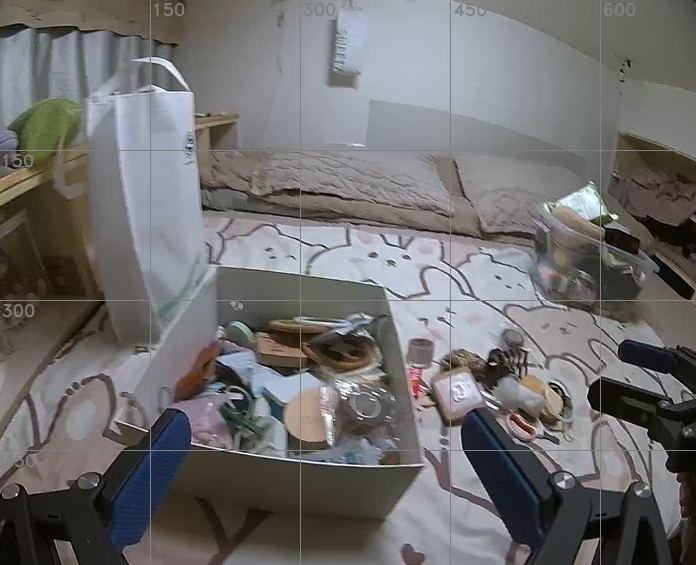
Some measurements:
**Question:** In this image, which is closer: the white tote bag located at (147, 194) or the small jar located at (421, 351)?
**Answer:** the white tote bag

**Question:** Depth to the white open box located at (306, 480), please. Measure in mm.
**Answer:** approx. 226 mm

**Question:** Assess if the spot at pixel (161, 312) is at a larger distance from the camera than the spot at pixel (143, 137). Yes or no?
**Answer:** yes

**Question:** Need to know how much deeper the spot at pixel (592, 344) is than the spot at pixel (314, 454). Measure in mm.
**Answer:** approx. 335 mm

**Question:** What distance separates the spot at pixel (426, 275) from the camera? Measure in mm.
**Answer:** approx. 769 mm

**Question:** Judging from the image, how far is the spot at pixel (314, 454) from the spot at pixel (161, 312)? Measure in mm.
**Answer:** approx. 328 mm

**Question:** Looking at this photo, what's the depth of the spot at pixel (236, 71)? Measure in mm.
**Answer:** approx. 1149 mm

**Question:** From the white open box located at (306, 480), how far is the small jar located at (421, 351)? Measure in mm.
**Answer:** approx. 316 mm

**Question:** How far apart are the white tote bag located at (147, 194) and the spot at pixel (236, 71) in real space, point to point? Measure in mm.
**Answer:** approx. 1142 mm

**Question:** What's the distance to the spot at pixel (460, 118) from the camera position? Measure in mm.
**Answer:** approx. 1268 mm

